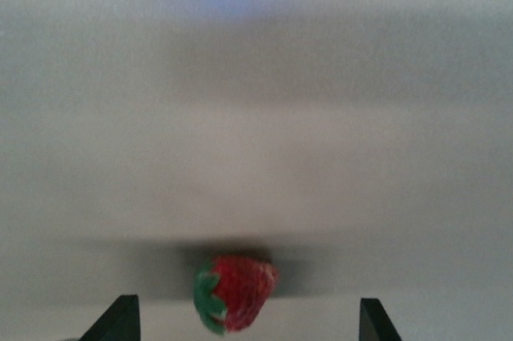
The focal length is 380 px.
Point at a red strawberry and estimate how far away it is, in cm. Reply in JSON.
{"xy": [233, 287], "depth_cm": 15.1}
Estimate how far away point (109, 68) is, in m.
0.132
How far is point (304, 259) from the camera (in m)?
0.170
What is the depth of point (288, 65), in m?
0.137
